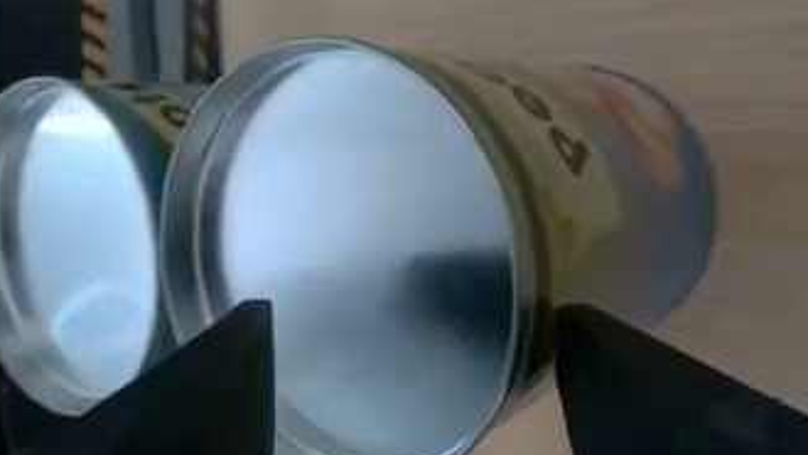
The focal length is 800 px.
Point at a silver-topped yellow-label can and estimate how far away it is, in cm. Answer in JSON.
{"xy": [416, 261], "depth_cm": 11.1}
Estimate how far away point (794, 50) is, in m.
0.16
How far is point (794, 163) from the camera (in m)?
0.16
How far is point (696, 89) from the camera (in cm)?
17.3
